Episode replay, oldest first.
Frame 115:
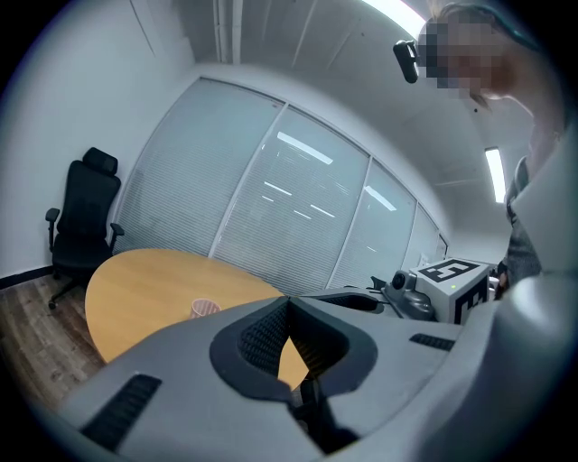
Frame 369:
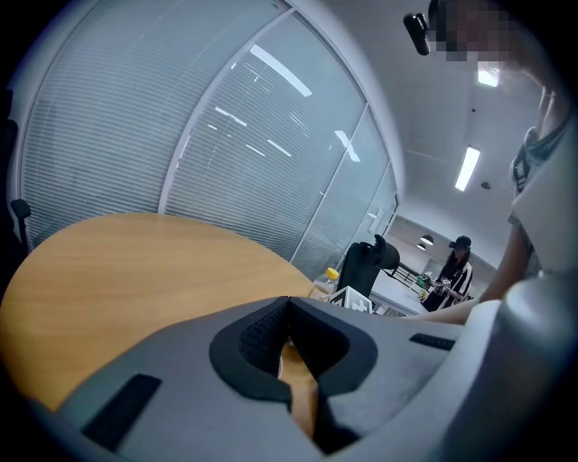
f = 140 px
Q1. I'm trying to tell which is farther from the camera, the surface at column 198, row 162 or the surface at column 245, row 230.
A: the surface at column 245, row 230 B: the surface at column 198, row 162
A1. A: the surface at column 245, row 230

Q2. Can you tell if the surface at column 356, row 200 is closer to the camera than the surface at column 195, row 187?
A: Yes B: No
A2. B: No

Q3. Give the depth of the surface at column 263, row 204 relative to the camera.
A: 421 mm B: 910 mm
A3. B: 910 mm

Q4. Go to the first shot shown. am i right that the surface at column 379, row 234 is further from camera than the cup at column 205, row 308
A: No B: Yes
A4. B: Yes

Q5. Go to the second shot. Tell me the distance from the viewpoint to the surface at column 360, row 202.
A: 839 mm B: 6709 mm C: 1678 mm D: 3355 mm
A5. C: 1678 mm

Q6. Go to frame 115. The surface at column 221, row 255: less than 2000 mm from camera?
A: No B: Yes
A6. B: Yes

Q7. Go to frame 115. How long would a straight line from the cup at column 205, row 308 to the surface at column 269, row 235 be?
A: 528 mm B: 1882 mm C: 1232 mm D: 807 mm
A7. D: 807 mm

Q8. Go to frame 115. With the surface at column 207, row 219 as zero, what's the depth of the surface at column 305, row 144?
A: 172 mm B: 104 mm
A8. A: 172 mm

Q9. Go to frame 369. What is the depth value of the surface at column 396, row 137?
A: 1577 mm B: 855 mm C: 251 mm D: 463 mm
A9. A: 1577 mm

